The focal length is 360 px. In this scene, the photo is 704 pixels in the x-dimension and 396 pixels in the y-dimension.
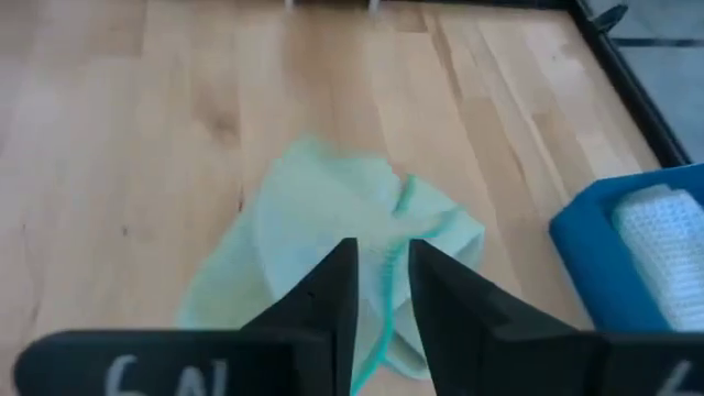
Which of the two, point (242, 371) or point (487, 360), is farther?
point (487, 360)

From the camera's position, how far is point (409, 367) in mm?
272

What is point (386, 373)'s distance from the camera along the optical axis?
10.58 inches

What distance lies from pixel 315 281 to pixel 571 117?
0.458m

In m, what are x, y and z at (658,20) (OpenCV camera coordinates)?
(1.900, -1.093, 2.193)

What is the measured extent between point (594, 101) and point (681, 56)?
2.389m

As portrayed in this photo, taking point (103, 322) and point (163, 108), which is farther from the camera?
point (163, 108)

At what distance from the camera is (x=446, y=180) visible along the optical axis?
35.5 centimetres

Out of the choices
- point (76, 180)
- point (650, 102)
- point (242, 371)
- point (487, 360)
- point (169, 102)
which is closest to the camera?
point (242, 371)

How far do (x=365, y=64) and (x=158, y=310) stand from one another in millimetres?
318

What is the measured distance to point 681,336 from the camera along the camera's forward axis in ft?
0.114

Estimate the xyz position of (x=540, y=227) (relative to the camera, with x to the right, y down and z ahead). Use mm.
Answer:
(186, 30, 350)

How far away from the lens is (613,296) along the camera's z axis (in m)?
0.297

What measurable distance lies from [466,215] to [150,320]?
10.87 inches

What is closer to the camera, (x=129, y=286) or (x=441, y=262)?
(x=441, y=262)

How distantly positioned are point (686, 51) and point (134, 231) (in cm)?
295.1

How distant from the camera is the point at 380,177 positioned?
0.330m

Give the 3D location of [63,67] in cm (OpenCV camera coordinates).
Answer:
(-27.4, -12.3, 33.5)

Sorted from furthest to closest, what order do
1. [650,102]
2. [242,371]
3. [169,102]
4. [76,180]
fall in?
[650,102], [169,102], [76,180], [242,371]

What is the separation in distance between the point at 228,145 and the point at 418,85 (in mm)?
220

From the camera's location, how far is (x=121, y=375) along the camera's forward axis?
0.122 ft

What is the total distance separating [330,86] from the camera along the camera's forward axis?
0.383 m

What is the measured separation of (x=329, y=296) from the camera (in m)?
0.068
